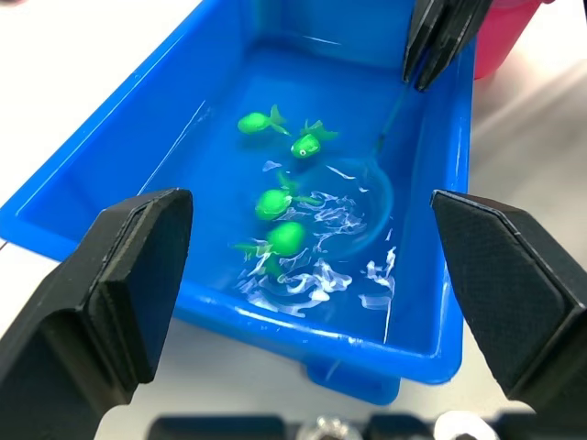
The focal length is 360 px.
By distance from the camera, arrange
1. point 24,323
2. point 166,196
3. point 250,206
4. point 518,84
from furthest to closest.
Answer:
point 518,84
point 250,206
point 166,196
point 24,323

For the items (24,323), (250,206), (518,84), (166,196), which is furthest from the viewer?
(518,84)

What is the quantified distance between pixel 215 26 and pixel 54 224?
0.172m

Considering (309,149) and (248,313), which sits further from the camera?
(309,149)

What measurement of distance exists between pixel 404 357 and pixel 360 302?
2.86 inches

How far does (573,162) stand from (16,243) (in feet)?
1.220

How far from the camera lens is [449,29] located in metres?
0.183

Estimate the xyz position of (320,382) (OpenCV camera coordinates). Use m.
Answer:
(0.015, 0.087, 0.184)

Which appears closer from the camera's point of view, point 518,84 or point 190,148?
point 190,148

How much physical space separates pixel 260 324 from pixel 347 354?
32mm

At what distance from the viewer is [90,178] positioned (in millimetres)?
183

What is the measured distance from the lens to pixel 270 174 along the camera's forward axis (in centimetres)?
24.1

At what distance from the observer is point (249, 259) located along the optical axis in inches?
8.08

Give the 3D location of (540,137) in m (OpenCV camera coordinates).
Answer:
(0.215, -0.067, 0.300)

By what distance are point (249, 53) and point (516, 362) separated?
0.988 ft

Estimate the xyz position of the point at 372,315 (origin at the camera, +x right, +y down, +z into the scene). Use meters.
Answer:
(0.044, 0.053, 0.189)

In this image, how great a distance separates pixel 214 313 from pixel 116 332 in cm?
6.9

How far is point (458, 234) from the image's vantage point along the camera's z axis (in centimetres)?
8.6

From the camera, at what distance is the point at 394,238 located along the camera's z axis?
0.687 feet

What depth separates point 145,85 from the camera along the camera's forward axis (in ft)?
0.672

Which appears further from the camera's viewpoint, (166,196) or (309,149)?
(309,149)

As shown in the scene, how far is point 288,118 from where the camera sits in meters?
0.271

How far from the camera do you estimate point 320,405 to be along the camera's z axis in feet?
0.577
